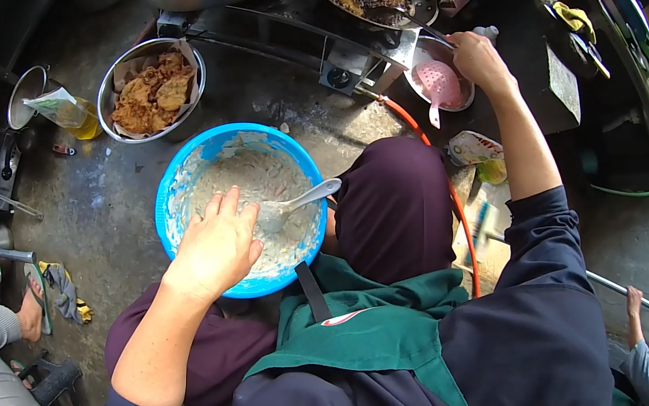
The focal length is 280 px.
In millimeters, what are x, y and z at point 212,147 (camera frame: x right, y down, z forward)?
(-199, -103, 467)

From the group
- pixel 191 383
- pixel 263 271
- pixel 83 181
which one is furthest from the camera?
pixel 83 181

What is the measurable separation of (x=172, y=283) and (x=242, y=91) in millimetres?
625

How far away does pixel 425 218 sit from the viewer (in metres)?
0.321

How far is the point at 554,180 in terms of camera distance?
0.248m

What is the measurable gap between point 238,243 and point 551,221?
34.8cm

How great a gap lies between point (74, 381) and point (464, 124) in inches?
61.70

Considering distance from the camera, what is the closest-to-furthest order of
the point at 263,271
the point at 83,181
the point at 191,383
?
the point at 191,383, the point at 263,271, the point at 83,181

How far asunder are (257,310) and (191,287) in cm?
54.3

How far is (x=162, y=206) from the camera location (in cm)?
41.4

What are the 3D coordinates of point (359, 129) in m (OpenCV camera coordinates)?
(0.099, -0.206, 0.755)

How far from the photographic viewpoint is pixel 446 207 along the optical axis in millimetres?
345

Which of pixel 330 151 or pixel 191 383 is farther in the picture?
pixel 330 151

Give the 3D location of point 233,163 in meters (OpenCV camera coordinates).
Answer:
(-0.178, -0.080, 0.522)

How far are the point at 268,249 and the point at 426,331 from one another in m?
0.370

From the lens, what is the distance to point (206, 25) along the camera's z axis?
66.7 centimetres

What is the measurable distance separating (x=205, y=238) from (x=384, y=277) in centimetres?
23.7

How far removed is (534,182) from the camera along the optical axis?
0.259 metres

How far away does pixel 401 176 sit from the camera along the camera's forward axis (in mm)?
311

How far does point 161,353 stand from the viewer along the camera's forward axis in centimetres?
19.3

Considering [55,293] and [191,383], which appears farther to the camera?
[55,293]

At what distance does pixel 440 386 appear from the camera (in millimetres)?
155
